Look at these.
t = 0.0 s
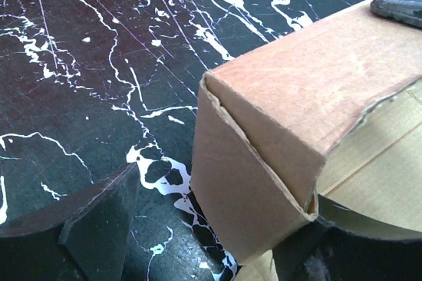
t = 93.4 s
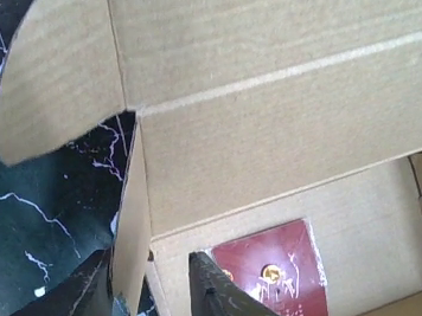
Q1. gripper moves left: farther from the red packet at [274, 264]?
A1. yes

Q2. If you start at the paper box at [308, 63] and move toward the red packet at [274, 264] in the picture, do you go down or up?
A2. down

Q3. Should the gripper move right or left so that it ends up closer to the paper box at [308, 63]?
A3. right

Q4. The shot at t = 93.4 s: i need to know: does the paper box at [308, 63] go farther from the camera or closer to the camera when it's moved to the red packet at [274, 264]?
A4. farther

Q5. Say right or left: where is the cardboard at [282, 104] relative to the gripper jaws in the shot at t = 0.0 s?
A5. right

